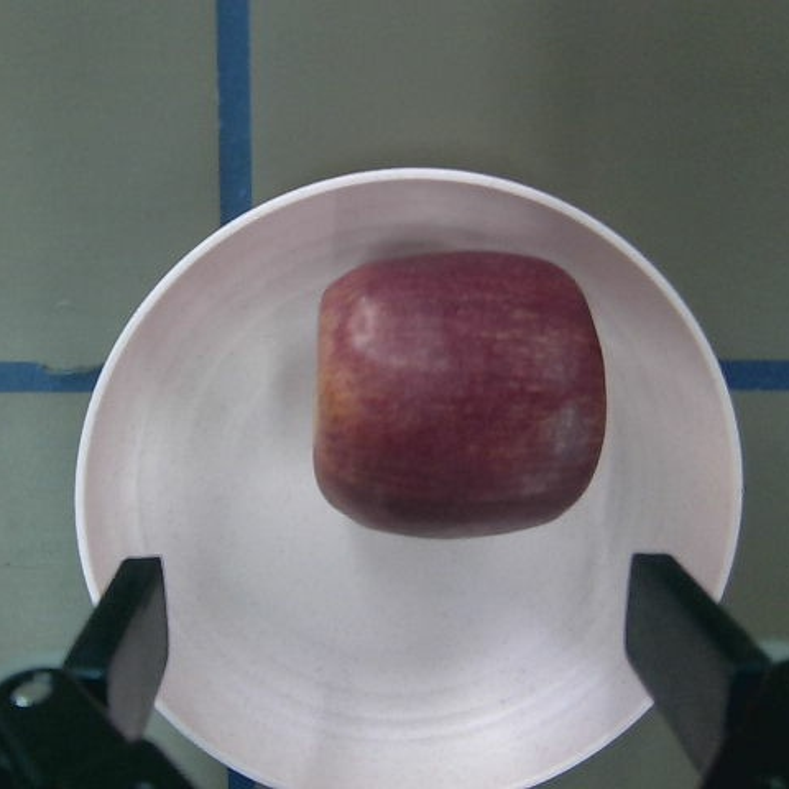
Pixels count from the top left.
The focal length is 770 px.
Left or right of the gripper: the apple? Right.
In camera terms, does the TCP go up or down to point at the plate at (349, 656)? Down, in its own frame.
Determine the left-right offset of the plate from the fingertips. From here, 0.010 meters left.
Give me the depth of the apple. Approximately 0.161 meters.
